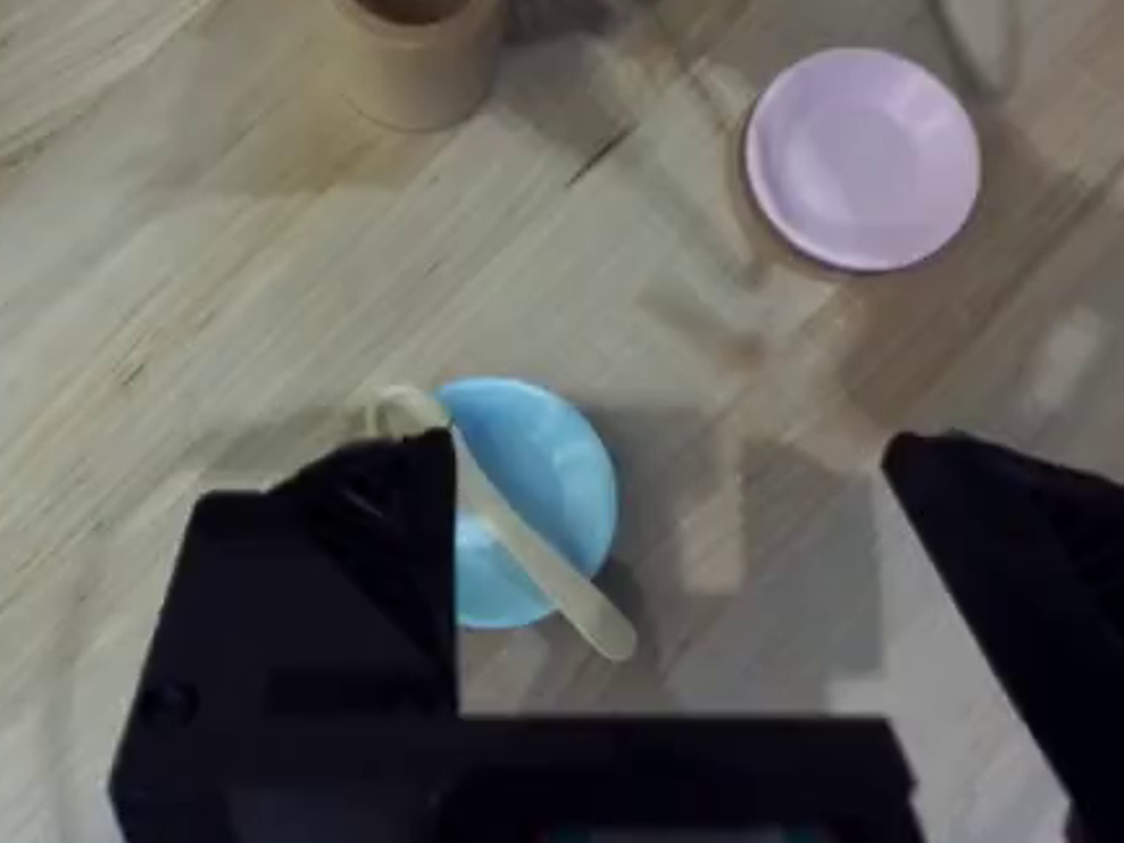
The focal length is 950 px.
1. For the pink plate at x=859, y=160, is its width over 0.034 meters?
yes
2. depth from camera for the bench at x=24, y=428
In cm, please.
31.1 centimeters
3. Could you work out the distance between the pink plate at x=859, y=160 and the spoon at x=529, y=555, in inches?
7.1 inches
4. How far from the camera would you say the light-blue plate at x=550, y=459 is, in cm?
30.6 centimeters
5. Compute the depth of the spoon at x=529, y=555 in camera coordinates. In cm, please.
28.9 centimeters
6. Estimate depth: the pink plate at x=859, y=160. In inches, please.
12.9 inches
